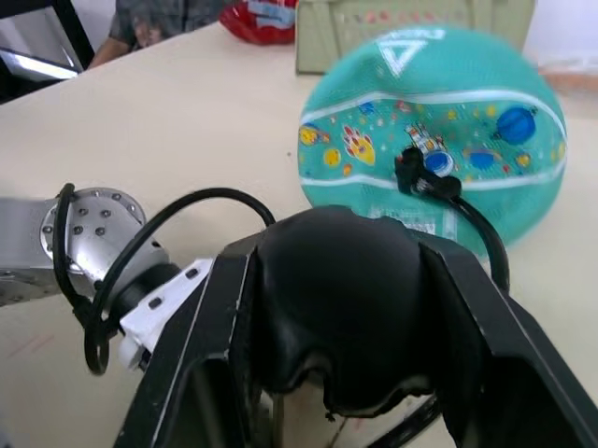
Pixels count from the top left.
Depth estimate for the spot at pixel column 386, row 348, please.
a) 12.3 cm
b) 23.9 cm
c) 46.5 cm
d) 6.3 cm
d
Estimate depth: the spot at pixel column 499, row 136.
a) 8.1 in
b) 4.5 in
a
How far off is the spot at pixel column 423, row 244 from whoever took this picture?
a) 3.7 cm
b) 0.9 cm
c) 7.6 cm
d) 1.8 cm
c
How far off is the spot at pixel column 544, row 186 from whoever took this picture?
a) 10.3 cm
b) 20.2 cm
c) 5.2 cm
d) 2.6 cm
b
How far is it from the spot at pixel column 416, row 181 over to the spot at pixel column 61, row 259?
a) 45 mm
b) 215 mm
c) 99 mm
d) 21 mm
b
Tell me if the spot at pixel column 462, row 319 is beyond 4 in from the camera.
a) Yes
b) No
b
